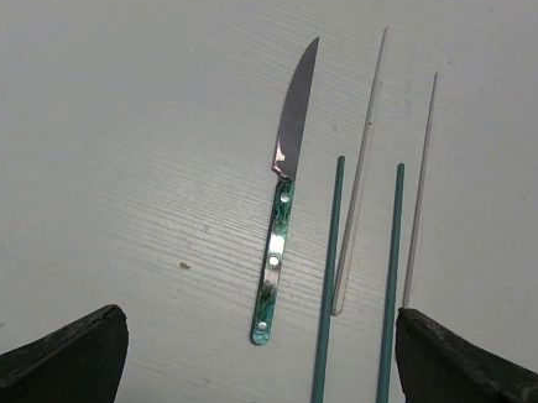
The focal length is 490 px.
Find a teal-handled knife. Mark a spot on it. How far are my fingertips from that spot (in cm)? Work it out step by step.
Where the fingertips would meet: pixel (258, 319), depth ≈ 14.9 cm
Teal-handled knife: pixel (294, 105), depth ≈ 36.0 cm
Forward = object depth − fingertip depth = 36.0 − 14.9 = 21.1 cm
Right of the fingertips ≈ 1.9 cm
Down from the fingertips ≈ -13.5 cm
Distance = √(forward² + right² + down²) = √(21.1² + 1.9² + (-13.5)²) = 25.1 cm
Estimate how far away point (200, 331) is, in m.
0.328
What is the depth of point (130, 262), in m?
0.324
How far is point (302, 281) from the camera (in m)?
0.346
